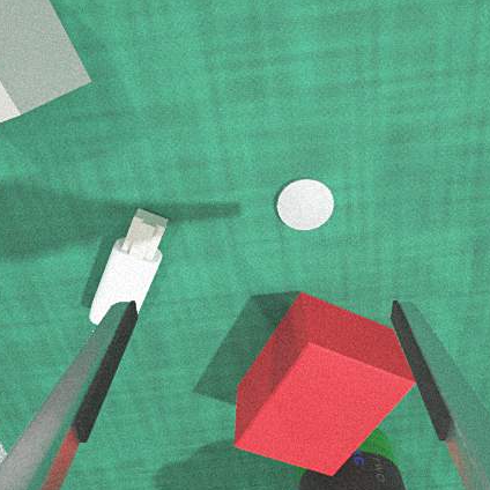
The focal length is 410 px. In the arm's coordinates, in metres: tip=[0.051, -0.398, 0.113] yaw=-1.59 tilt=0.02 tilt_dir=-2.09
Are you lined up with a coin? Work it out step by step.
Coin: at (305, 203)
Going straight down, the gripper lands at: (262, 202)
Offset right in the image: about 0.017 m
Offset up in the image: about 0.000 m
Image right, in the arm's axes = (cos(yaw), sin(yaw)) = (cos(-1.59), sin(-1.59)) = (-0.019, -1.000)
Image up, in the arm's axes = (-sin(yaw), cos(yaw)) = (1.000, -0.019)
Move = offset right * image right + offset up * image up = 0.017 * (-0.019, -1.000) + 0.000 * (1.000, -0.019) = (0.000, -0.017) m
New position = tip + move = (0.051, -0.398) + (0.000, -0.017) = (0.051, -0.415) m
Distance to move = sqrt(0.000^2 + (-0.017)^2) = 0.017 m
Lined up (within 0.02 m)? 0.017 < 0.02, so yes
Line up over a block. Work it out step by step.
Block: at (319, 386)
Going straight down, the gripper lands at: (262, 202)
Offset right in the image: about 0.022 m
Offset up in the image: about -0.063 m
Image right, in the arm's axes = (cos(yaw), sin(yaw)) = (cos(-1.59), sin(-1.59)) = (-0.019, -1.000)
Image up, in the arm's axes = (-sin(yaw), cos(yaw)) = (1.000, -0.019)
Move = offset right * image right + offset up * image up = 0.022 * (-0.019, -1.000) + (-0.063) * (1.000, -0.019) = (-0.063, -0.021) m
New position = tip + move = (0.051, -0.398) + (-0.063, -0.021) = (-0.012, -0.419) m
Distance to move = sqrt((-0.063)^2 + (-0.021)^2) = 0.066 m
Lined up to begin with (within 0.02 m)? 0.066 >= 0.02, so no
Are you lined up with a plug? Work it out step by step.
Plug: at (131, 265)
Going straight down, the gripper lands at: (262, 202)
Offset right in the image: about -0.048 m
Offset up in the image: about -0.020 m
Image right, in the arm's axes = (cos(yaw), sin(yaw)) = (cos(-1.59), sin(-1.59)) = (-0.019, -1.000)
Image up, in the arm's axes = (-sin(yaw), cos(yaw)) = (1.000, -0.019)
Move = offset right * image right + offset up * image up = -0.048 * (-0.019, -1.000) + (-0.020) * (1.000, -0.019) = (-0.019, 0.048) m
New position = tip + move = (0.051, -0.398) + (-0.019, 0.048) = (0.032, -0.350) m
Distance to move = sqrt((-0.019)^2 + 0.048^2) = 0.052 m
Lined up (within 0.02 m)? 0.052 >= 0.02, so no
